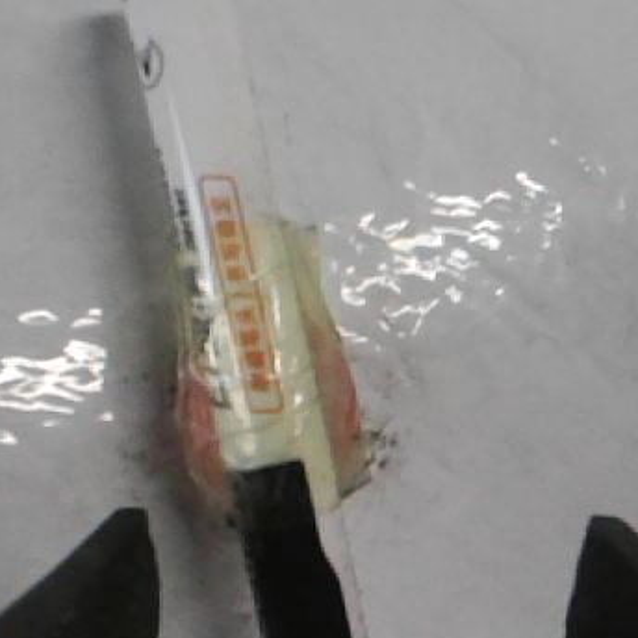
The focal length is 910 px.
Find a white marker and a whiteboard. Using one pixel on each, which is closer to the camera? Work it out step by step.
White marker: pixel (249, 290), depth ≈ 12.4 cm
Whiteboard: pixel (624, 164), depth ≈ 21.0 cm
Depths: 12.4 < 21.0
Closer: white marker
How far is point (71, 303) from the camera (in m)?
0.135
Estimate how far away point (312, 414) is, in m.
0.128
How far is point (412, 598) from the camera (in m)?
0.168
